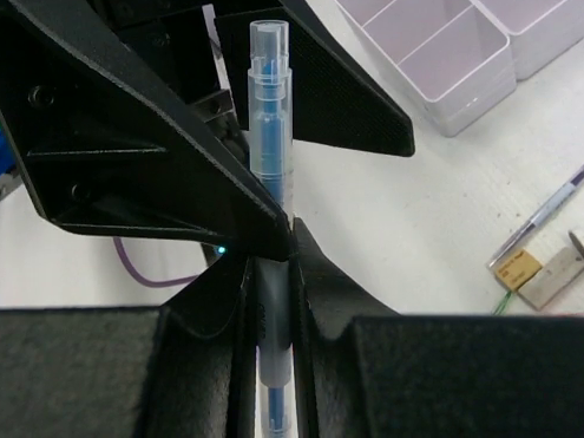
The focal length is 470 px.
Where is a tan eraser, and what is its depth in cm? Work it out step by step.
Position in the image: (517, 272)
Edges: (502, 284), (533, 256)
Apparent size = √((533 - 502)² + (284 - 256)²) = 42 px
Real size ≈ 3.4 cm
Distance = focal length × real size / apparent size = 470 × 3.4 / 42 = 38.0 cm
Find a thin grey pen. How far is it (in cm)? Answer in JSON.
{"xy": [552, 206], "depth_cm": 39.7}
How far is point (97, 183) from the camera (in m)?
0.14
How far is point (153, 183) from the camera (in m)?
0.12
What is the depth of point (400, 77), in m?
0.46
